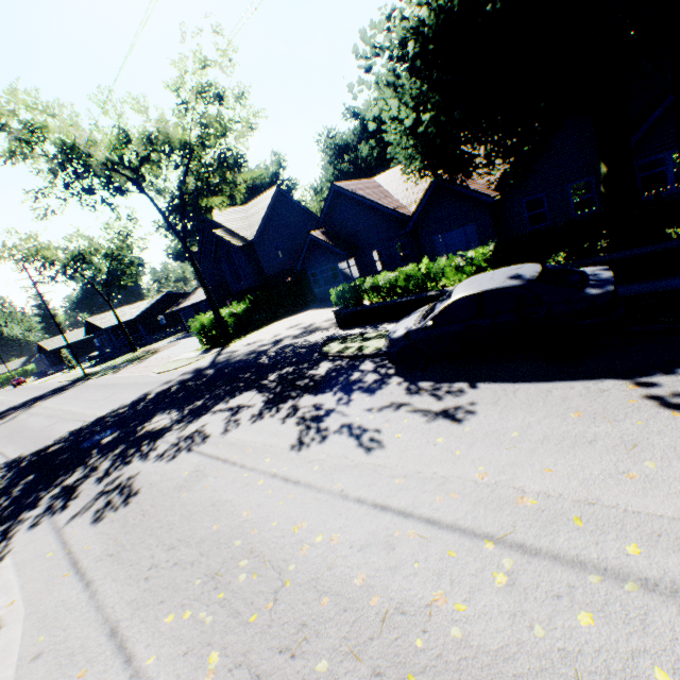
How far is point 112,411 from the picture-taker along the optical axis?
15523 mm

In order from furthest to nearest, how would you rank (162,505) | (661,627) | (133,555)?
(162,505) > (133,555) > (661,627)

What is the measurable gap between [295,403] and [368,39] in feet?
31.6

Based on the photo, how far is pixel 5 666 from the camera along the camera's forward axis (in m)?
4.05

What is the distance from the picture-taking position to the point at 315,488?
17.3 ft

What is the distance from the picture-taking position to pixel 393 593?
10.8 feet

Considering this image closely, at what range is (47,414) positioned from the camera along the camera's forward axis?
21.1 meters

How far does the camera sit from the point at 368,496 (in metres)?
4.69

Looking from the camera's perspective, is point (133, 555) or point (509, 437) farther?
point (133, 555)

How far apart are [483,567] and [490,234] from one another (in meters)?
18.4

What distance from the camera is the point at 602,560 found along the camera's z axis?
2.96 meters

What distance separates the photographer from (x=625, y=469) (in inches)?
147

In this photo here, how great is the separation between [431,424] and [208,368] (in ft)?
46.7

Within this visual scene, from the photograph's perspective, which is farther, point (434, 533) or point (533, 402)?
point (533, 402)

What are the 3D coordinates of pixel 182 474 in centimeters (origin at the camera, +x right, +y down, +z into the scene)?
(-337, 287, 726)

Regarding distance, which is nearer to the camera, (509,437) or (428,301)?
(509,437)

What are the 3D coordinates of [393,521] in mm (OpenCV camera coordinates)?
(653, 2204, 4137)

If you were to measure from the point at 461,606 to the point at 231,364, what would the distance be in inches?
577

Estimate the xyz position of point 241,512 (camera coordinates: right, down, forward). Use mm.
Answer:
(-1533, 2694, 5305)

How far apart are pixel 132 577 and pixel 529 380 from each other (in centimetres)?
695

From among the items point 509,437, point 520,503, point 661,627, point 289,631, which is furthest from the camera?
point 509,437

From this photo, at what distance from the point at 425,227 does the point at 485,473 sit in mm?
18370

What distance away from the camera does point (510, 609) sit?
2846mm
